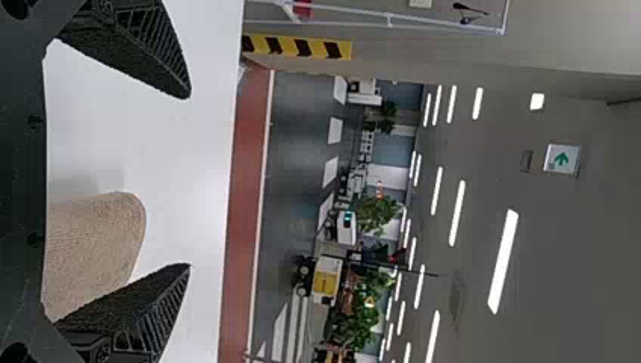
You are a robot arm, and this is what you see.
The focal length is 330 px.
Which is closer to where the photo was taken from, the spot at [278, 316] or the spot at [440, 141]? Tell me briefly. -> The spot at [278, 316] is in front.
Tell me the distance from the camera to the spot at [611, 37]. Tell me briefly. -> 5.6 feet from the camera.
How far is the spot at [611, 37] located from the spot at [563, 135]? Tell me briefly. -> Around 5.1 feet, point to point.
Tell me the distance from the camera to the spot at [563, 135]. Tell me briefly. -> 9.9 feet.
How far away from the viewer does the spot at [359, 40] sit? Tell me briefly. -> It's roughly 6.4 feet from the lens.
Tell me how far into the scene the spot at [345, 139] sits, measured from the camera. Tell me briefly. -> About 30.7 feet from the camera.
Give me the range from the camera to the spot at [306, 47]. Tell me briefly. -> Estimated at 6.6 feet.
